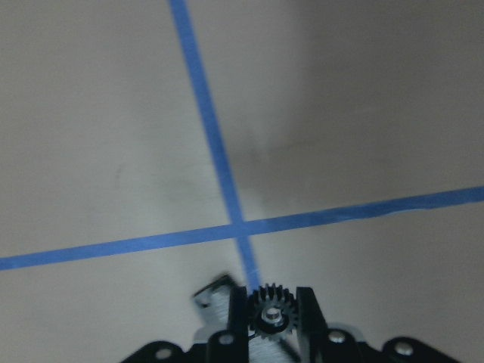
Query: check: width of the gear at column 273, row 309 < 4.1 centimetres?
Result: Yes
